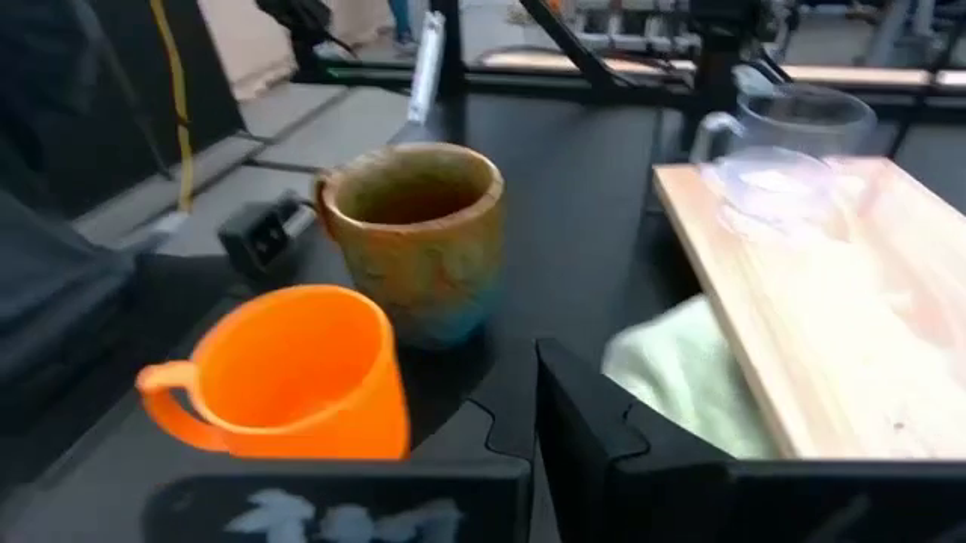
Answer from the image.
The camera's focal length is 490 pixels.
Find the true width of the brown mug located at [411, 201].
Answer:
9.2 centimeters
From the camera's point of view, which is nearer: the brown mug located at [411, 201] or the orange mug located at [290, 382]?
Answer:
The orange mug
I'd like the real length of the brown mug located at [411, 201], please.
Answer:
12.9 centimeters
